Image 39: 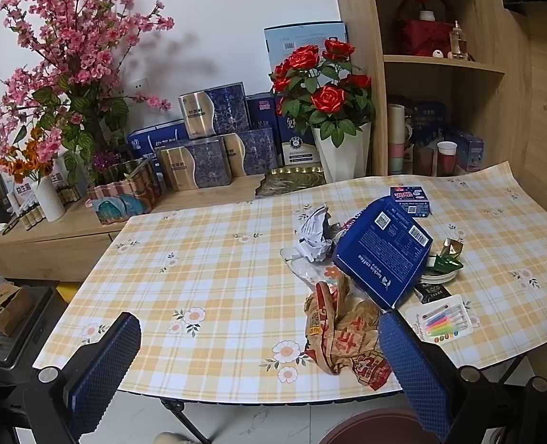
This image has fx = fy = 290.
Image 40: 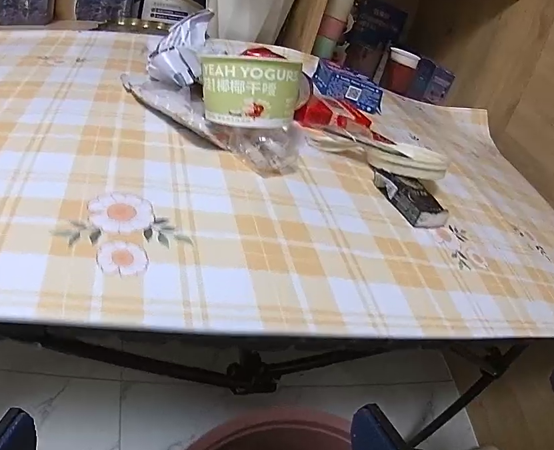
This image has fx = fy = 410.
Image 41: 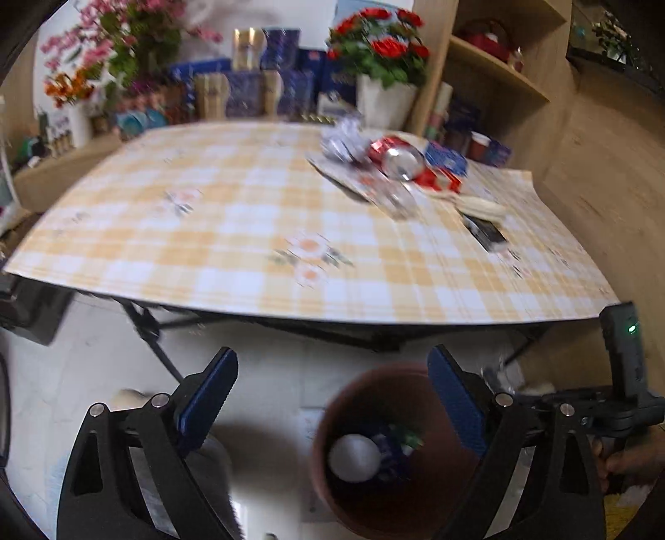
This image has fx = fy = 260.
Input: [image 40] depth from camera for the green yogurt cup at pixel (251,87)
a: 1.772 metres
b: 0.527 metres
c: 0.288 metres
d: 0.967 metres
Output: c
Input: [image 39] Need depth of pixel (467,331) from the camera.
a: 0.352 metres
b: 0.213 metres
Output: a
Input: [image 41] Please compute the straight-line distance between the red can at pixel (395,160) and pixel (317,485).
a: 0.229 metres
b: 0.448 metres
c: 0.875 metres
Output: b
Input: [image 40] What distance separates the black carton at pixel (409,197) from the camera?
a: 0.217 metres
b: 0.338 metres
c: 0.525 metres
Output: b
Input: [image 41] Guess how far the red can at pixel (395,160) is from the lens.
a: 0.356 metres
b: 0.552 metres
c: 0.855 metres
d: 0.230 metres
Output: a
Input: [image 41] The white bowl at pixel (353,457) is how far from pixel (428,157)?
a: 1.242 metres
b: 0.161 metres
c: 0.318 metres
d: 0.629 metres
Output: d
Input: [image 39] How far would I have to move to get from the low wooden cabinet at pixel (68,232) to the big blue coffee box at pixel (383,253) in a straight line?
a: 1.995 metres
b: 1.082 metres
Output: b
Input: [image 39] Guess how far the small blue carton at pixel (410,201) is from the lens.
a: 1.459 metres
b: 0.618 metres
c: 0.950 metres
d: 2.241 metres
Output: b
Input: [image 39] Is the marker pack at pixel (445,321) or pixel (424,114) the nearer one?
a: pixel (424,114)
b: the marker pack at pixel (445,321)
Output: b
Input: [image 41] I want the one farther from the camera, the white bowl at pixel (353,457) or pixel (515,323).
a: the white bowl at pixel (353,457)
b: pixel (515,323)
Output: a
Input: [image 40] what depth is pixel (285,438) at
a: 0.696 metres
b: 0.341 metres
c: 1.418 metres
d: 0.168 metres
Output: b
